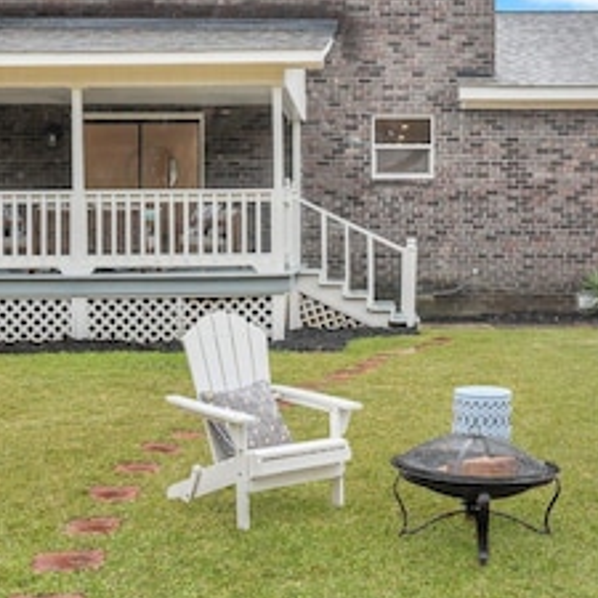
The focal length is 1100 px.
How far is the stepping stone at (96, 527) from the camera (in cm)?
534.4
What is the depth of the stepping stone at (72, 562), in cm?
482.8
